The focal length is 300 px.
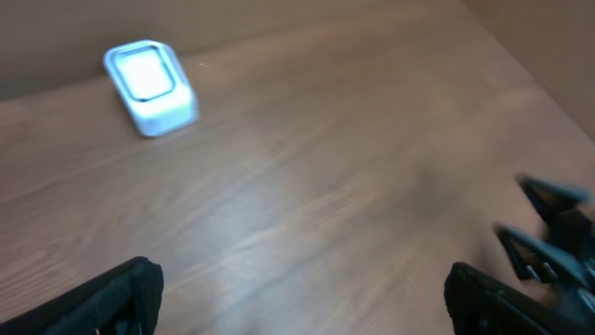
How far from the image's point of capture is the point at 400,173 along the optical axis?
595 millimetres

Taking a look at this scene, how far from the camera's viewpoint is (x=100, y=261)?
41.3cm

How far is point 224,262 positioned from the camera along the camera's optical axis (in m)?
0.451

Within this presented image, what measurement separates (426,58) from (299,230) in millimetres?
562

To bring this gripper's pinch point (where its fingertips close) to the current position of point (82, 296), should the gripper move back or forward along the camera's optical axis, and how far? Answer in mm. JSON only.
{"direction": "back", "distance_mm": 28}

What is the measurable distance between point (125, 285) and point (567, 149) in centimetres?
98.8

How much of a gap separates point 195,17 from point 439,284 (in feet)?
2.084

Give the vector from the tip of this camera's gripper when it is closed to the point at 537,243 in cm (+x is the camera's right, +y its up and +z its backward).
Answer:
(27.9, -5.3, -25.2)

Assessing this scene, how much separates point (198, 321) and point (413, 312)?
335 mm

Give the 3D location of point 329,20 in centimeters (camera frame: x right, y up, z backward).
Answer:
(7.4, 35.6, -72.6)

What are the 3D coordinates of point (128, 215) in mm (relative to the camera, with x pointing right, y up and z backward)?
(-252, -69, -446)

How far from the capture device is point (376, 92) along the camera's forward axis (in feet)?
2.191

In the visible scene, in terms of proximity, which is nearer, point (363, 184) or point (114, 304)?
point (114, 304)

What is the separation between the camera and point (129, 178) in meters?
0.468

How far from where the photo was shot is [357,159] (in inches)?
22.98

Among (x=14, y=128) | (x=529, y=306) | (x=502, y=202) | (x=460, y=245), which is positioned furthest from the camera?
(x=502, y=202)

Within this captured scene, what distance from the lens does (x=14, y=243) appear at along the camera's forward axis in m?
0.398

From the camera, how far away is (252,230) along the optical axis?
0.481 metres

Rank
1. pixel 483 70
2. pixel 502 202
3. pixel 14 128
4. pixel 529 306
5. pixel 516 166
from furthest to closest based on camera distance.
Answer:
pixel 483 70 → pixel 516 166 → pixel 502 202 → pixel 14 128 → pixel 529 306

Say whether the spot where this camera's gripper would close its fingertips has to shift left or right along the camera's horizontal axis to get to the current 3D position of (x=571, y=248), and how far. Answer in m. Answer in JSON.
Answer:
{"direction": "right", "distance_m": 0.325}

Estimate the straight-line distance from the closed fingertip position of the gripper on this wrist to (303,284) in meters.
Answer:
0.399

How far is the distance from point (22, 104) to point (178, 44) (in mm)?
266

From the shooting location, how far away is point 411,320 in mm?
485

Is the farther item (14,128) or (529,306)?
(14,128)

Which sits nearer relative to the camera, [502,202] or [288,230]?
[288,230]

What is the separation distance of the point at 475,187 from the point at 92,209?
2.290ft

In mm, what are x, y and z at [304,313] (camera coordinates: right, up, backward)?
(9, -216, -450)
